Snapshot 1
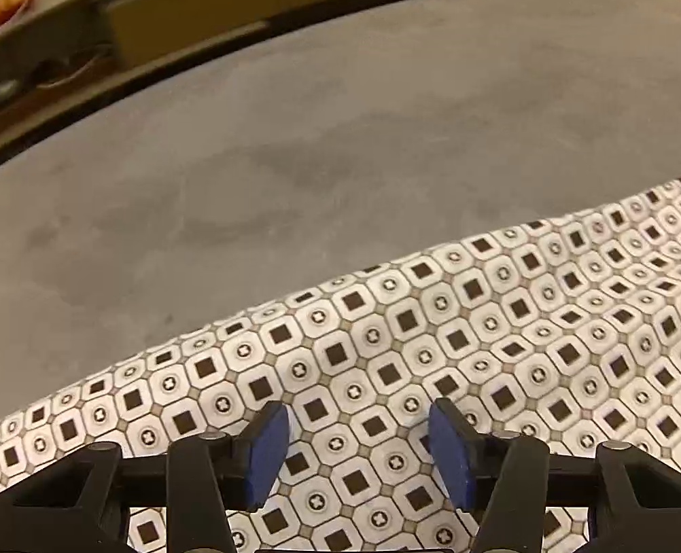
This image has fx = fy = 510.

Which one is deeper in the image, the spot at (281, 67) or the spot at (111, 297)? the spot at (281, 67)
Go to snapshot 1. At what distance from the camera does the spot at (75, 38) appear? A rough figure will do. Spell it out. fifty-two inches
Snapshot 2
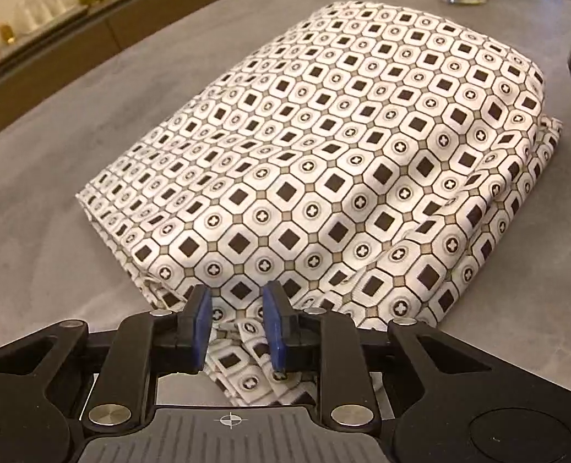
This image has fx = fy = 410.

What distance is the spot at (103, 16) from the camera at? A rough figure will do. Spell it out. fifty-one inches
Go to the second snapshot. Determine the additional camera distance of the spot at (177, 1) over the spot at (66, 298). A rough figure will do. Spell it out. forty-nine inches
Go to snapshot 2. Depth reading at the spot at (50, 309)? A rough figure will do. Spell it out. eight inches
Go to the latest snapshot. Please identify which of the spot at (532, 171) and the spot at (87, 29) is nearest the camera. the spot at (532, 171)
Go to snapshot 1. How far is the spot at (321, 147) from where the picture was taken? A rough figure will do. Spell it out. twelve inches
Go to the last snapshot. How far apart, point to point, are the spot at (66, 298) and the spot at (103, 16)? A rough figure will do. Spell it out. fifty-nine inches
